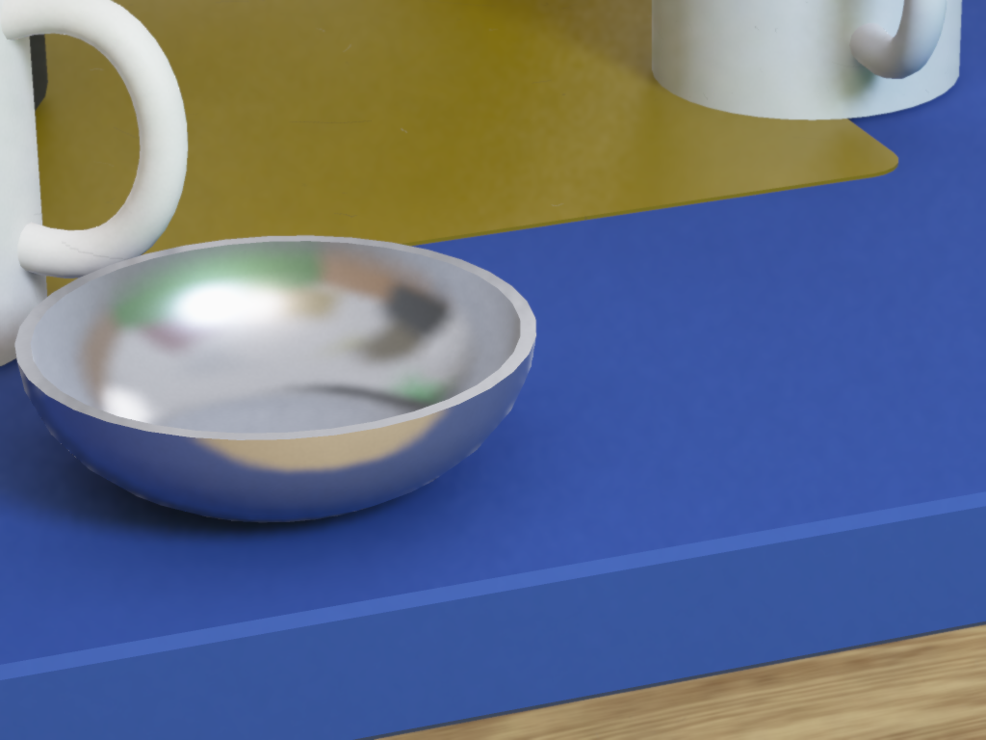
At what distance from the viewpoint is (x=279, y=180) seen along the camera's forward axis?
2.831 ft

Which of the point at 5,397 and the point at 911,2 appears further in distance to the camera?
the point at 911,2

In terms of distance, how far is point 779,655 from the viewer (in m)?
0.70

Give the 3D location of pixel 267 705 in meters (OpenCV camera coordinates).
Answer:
(-0.041, 0.061, 0.665)

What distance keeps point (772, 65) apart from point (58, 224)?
7.11 inches

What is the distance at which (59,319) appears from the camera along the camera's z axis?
2.368ft

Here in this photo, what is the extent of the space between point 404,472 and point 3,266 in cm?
12.6

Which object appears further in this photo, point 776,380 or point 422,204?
point 422,204

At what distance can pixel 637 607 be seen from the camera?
26.96 inches

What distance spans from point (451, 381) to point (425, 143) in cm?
16.6

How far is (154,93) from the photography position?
738 mm

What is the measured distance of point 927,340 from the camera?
0.77 m

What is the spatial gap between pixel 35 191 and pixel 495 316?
0.356 feet

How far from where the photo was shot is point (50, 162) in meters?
0.88

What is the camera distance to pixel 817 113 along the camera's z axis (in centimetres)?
89.5

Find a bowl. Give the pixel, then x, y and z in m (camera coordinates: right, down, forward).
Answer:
(276, 372), at (-0.044, 0.000, 0.745)

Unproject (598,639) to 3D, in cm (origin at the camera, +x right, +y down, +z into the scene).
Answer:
(2.0, 5.0, 68.4)

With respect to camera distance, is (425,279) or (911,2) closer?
(425,279)
